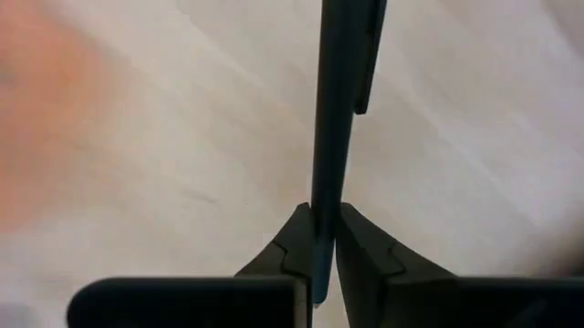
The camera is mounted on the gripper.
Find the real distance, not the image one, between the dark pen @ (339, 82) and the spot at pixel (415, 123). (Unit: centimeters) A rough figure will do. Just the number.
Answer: 11
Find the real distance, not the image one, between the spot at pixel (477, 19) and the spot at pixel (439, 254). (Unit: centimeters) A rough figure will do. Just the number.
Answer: 13
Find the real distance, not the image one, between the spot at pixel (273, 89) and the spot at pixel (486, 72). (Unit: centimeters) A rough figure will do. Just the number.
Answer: 12
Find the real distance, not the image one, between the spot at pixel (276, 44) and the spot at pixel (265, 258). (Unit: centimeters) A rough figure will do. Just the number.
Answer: 13
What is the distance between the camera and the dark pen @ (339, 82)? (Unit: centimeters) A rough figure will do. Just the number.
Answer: 8
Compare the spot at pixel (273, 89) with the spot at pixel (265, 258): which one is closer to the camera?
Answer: spot at pixel (265, 258)
